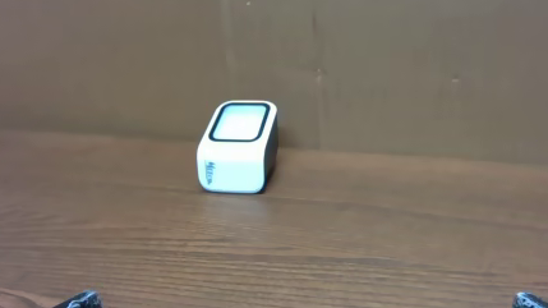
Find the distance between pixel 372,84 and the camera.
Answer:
I'd say 23.3in.
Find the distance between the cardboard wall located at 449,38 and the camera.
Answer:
I'd say 20.9in.
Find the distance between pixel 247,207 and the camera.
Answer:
I'd say 20.1in.
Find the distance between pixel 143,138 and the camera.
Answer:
I'd say 29.9in.
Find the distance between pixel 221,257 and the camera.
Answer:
I'd say 16.6in.
